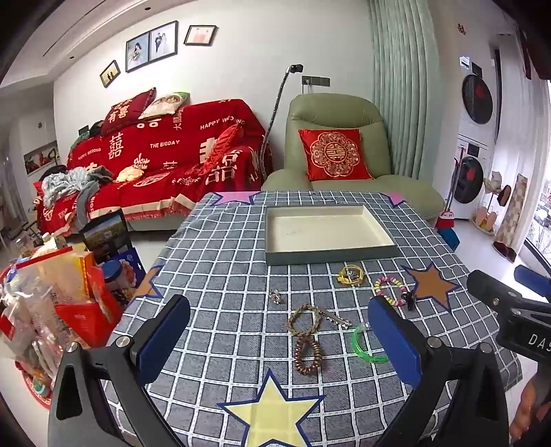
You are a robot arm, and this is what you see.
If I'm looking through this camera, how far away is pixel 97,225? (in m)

Around 0.523 metres.

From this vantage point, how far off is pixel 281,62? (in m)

Around 1.439 metres.

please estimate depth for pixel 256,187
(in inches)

Around 44.1 inches.

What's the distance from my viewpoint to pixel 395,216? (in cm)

Around 59.9 centimetres.

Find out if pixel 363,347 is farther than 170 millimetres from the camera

Yes.

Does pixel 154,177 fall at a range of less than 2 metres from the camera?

Yes.

